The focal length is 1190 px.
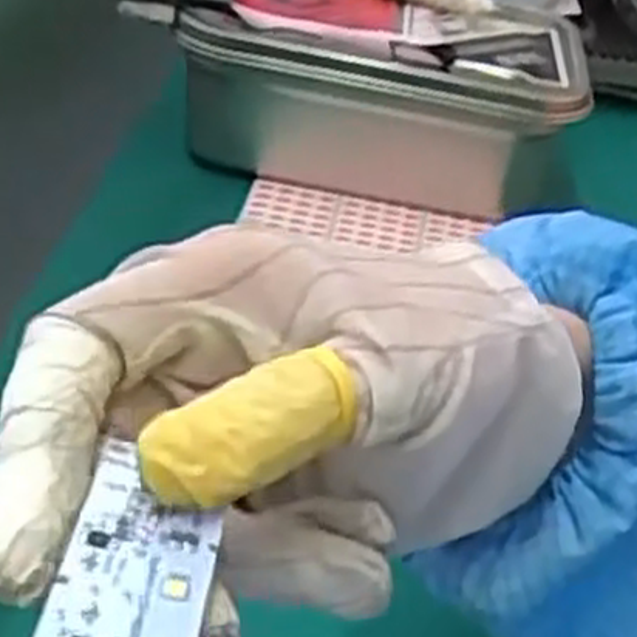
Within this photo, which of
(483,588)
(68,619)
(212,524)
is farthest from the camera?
(483,588)

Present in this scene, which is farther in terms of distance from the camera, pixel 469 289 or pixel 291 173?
pixel 291 173

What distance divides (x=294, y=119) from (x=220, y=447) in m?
0.48

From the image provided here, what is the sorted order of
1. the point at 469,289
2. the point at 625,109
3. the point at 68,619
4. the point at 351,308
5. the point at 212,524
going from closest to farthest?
the point at 68,619, the point at 212,524, the point at 351,308, the point at 469,289, the point at 625,109

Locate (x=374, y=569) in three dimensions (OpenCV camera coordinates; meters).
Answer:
(0.011, 0.048, 0.231)

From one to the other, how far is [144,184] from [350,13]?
0.547 ft

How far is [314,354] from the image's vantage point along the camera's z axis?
0.23 metres

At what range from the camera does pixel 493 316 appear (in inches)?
9.91

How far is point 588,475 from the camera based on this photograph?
29.2 centimetres

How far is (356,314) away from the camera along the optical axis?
9.09 inches

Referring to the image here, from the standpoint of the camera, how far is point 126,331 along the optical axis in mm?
231

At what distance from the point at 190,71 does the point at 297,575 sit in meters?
0.47

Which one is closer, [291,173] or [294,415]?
[294,415]

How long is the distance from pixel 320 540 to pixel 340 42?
45.8 cm

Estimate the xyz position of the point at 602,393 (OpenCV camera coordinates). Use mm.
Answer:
(68, 18, 285)

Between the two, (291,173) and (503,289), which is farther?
(291,173)

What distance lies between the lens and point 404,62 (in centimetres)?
64.3

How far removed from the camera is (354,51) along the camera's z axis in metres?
0.66

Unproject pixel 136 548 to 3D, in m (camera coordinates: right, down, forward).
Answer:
(-0.030, 0.038, 0.204)

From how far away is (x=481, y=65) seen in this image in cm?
66.3

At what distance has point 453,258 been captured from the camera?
26.7 cm

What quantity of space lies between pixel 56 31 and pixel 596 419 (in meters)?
0.49

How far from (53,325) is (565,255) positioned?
0.14 metres
